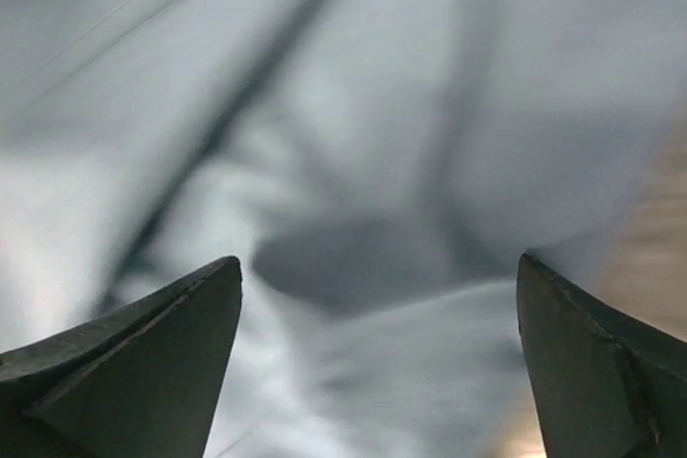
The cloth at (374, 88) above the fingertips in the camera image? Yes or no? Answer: yes
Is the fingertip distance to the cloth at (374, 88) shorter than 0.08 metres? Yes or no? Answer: yes
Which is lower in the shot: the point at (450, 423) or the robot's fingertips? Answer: the point at (450, 423)
